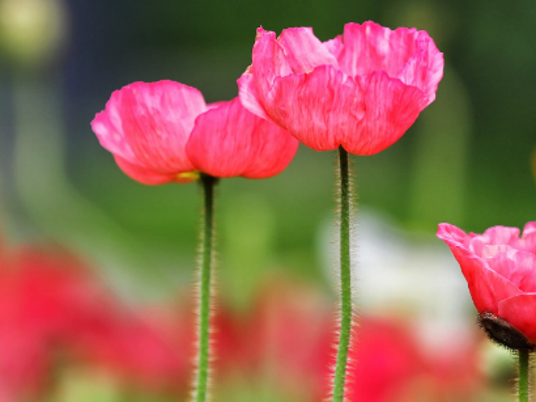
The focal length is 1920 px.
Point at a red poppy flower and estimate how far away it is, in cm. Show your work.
Pixel: (188, 135)
Edges: (92, 122), (293, 153)
Size in the image = √((293 - 92)² + (153 - 122)²) = 203 px
Actual size ≈ 7.0 cm
Depth = focal length × actual size / size in the image = 1920 × 7.0 / 203 = 66.2 cm
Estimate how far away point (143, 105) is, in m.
0.660
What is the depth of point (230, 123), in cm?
65.4
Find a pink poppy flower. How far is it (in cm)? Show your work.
Pixel: (343, 84)
Edges: (241, 87), (439, 79)
Size in the image = √((439 - 241)² + (87 - 79)²) = 198 px
Actual size ≈ 6.6 cm
Depth = focal length × actual size / size in the image = 1920 × 6.6 / 198 = 64.0 cm
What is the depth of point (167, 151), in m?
0.664
